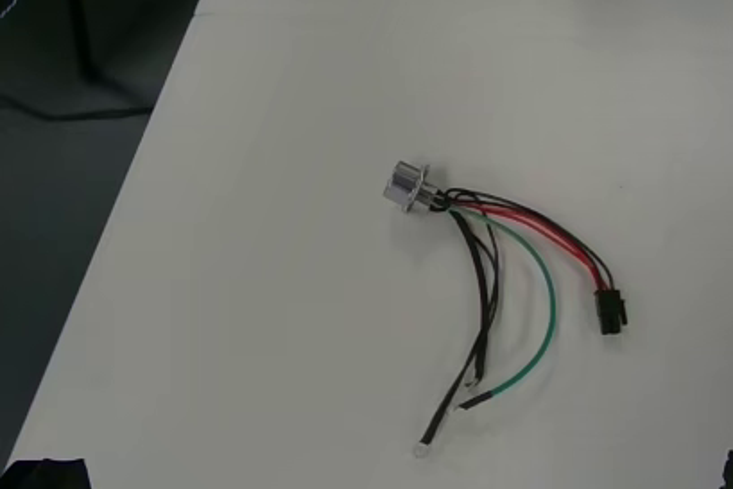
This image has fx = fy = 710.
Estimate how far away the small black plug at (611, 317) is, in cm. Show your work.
Real span ~ 2.6 cm
Edge pixels: (608, 289), (614, 334)
Apparent span = sqrt((614 - 608)**2 + (334 - 289)**2) = 45 px
Distance from the camera = focal length * real span / apparent span = 710 * 2.6 / 45 = 41.0 cm
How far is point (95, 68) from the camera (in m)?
1.483
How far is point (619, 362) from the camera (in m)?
0.412
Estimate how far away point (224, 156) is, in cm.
51.5
